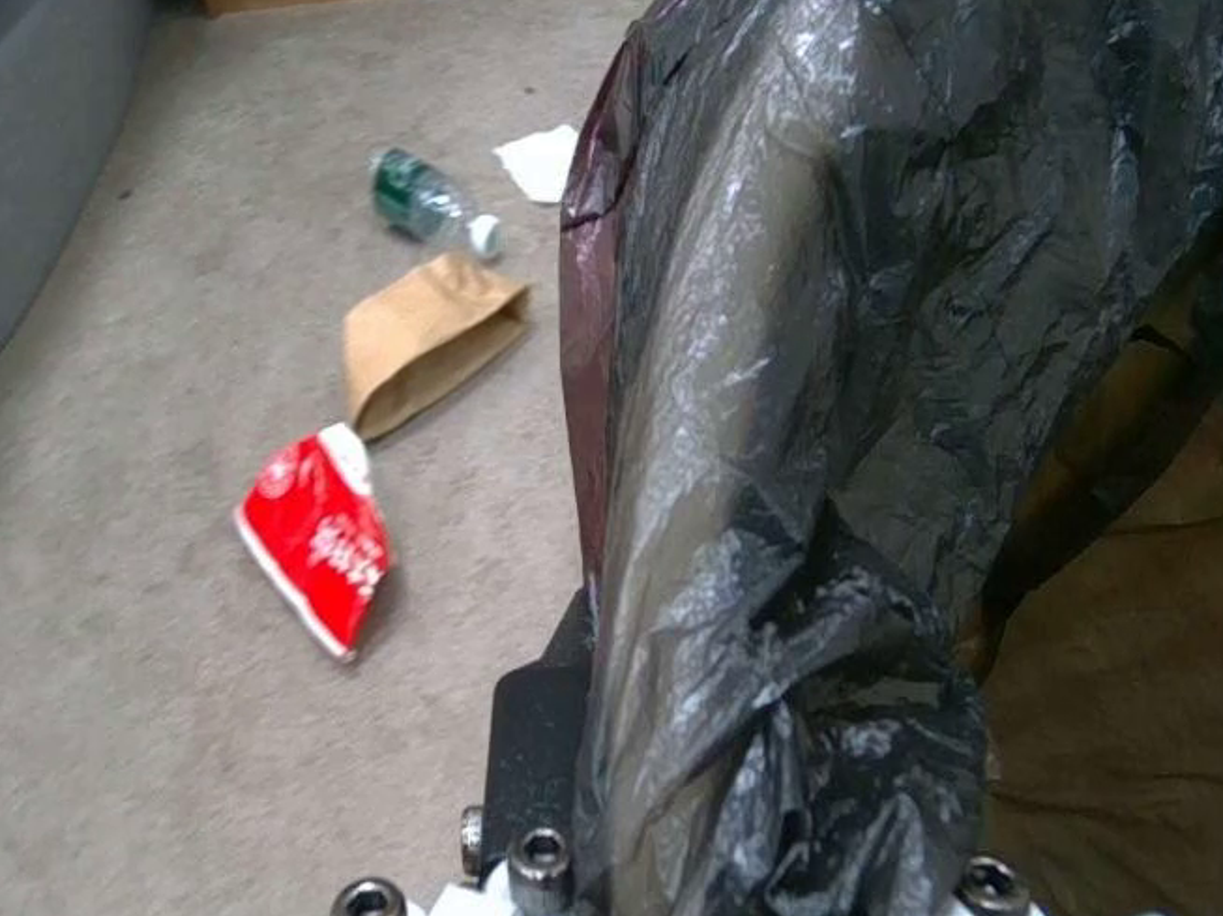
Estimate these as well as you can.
1. Of the brown paper bag @ x=424, y=338 and the small bottle @ x=424, y=197, which sits deeper in the scene?
the small bottle
2. From this vantage point, how far off is the red wrapper @ x=317, y=532? A rough figure will do.
67 cm
3. Actual length of the brown paper bag @ x=424, y=338, please. A rough figure will do.
18 cm
